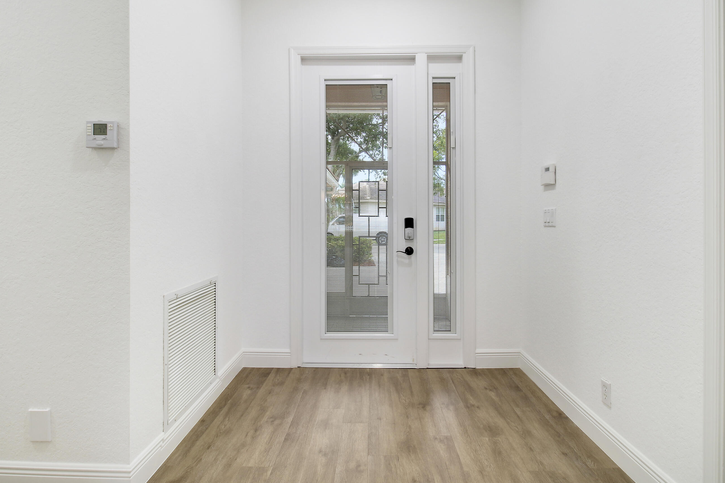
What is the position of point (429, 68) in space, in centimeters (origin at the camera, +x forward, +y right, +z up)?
(275, 49, 127)

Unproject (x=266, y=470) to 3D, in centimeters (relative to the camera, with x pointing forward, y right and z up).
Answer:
(168, -41, -98)

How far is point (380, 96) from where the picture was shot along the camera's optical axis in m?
2.79

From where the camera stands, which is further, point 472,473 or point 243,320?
point 243,320

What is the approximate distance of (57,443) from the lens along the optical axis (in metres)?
1.52

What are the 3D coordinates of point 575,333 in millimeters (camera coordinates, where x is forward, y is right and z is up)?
(2084, 1145, -493)

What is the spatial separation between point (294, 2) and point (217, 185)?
148 centimetres

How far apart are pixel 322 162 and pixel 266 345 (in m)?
1.40

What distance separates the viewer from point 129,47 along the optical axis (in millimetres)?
1427

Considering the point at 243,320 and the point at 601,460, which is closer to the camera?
the point at 601,460

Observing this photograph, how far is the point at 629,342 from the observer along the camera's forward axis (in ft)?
5.41

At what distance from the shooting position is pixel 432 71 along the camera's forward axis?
275 centimetres

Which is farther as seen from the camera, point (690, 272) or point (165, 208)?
point (165, 208)

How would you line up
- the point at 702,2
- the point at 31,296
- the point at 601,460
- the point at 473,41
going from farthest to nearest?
the point at 473,41
the point at 601,460
the point at 31,296
the point at 702,2

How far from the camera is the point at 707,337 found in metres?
1.27

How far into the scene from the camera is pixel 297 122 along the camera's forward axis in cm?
273

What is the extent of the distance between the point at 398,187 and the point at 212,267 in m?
1.38

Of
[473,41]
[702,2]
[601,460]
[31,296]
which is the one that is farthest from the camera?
[473,41]

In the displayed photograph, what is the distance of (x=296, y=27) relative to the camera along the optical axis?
107 inches

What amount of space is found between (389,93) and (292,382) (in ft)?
7.04

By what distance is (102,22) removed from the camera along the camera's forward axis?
1.41 m

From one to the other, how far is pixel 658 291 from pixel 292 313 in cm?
213

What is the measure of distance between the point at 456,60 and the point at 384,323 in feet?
6.57
